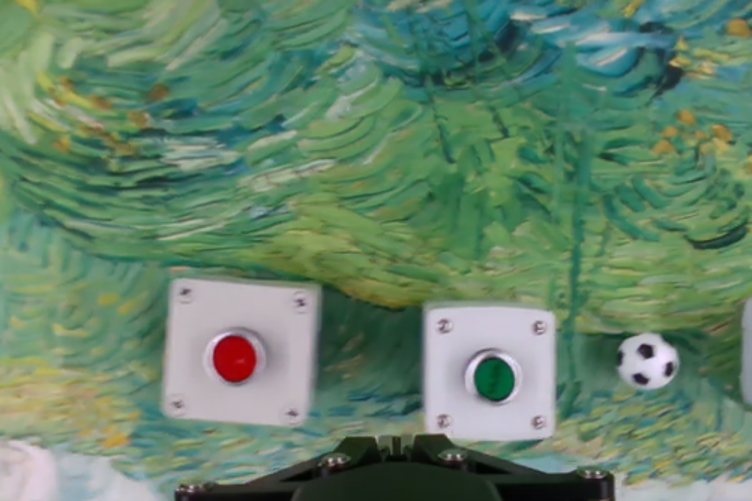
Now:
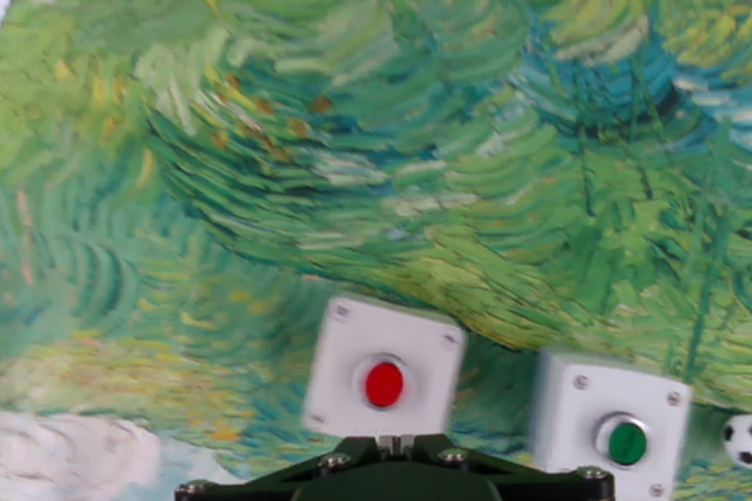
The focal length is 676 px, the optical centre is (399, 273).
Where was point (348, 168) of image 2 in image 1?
[197, 152]
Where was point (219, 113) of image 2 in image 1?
[58, 117]
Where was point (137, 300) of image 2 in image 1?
[7, 319]
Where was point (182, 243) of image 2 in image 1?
[42, 255]
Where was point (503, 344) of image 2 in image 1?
[384, 305]
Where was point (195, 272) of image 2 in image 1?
[59, 281]
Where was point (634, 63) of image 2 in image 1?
[467, 3]
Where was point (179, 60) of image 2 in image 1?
[9, 72]
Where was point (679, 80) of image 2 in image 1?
[515, 12]
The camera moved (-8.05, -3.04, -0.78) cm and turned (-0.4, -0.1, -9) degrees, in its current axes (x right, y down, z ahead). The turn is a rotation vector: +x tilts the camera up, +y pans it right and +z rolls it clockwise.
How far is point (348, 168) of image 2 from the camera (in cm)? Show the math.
Same point in image 1: (197, 152)
Lens distortion: small
Corrected for the turn = (197, 152) rotated by (0.4, 0.1, 9) degrees = (220, 117)
Parallax in x = 220 − 348 = -128 px
Pixels from centre = 220 − 399 = -179 px
Depth = (focal length × move right − pixels from centre × move ahead) / parallax = (676 × (-8.05) − (-179) × (-0.78)) / (-128) = (-5441.8 − 139.62) / (-128) = -5581.42 / (-128) = 43.6 cm
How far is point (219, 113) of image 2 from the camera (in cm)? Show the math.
Same point in image 1: (58, 117)
Lens distortion: small
Corrected for the turn = (58, 117) rotated by (0.4, 0.1, 9) degrees = (88, 61)
Parallax in x = 88 − 219 = -131 px
Pixels from centre = 88 − 399 = -311 px
Depth = (focal length × move right − pixels from centre × move ahead) / parallax = (676 × (-8.05) − (-311) × (-0.78)) / (-131) = (-5441.8 − 242.58) / (-131) = -5684.38 / (-131) = 43.4 cm
